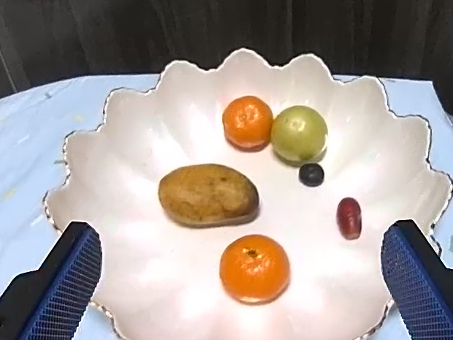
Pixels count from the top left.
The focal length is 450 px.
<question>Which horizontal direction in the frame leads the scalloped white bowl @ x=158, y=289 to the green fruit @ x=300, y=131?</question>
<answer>right</answer>
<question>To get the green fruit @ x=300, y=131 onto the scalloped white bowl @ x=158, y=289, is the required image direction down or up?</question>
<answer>down</answer>
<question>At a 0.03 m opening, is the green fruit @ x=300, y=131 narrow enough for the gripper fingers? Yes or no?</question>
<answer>no</answer>
